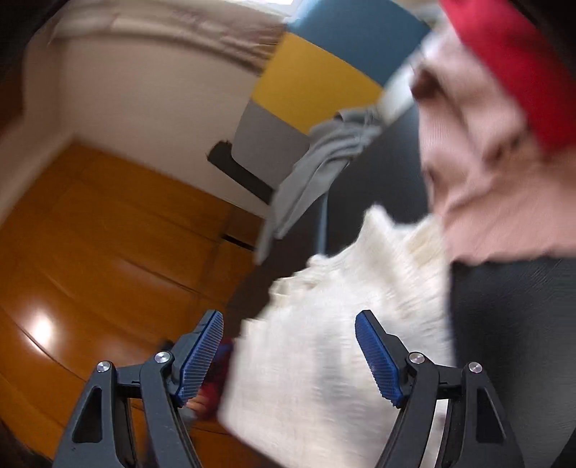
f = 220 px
Prompt: Does the spot at (169, 224) lie beyond 850 millimeters of the camera?
Response: yes

Prompt: Does the spot at (176, 350) lie beyond 40 millimeters of the camera?
Response: yes

Prompt: Does the spot at (337, 100) lie beyond 500 millimeters of the camera?
Response: yes

Prompt: Does the spot at (213, 116) lie beyond 800 millimeters of the camera?
Response: yes

Prompt: Does the spot at (118, 150) lie beyond 3100 millimeters of the camera?
Response: no

Prompt: Does the spot at (224, 230) lie beyond 4000 millimeters of the camera?
Response: no

Prompt: I'm checking: the spot at (273, 212) further than 2000 millimeters from the camera?
Response: no

